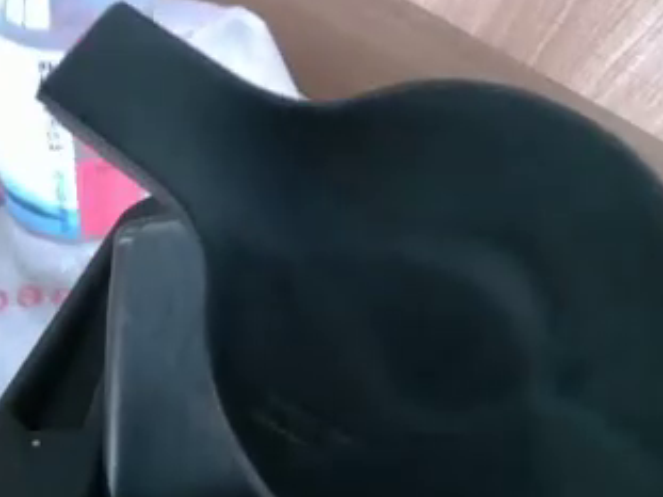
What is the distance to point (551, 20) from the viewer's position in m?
0.426

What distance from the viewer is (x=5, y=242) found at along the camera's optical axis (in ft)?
0.999

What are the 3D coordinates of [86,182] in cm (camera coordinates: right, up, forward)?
(-8.5, 2.3, 23.5)

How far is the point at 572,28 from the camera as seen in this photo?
424 millimetres

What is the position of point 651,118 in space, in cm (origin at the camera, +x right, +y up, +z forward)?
(20.1, 8.2, 44.6)

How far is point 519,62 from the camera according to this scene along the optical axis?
458 millimetres

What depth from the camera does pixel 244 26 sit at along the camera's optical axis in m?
0.305

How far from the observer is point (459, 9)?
446mm

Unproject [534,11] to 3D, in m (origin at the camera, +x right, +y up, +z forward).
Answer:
(0.122, 0.144, 0.426)

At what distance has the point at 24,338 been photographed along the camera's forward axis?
0.286 metres

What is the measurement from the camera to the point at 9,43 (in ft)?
0.601

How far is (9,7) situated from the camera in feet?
0.579
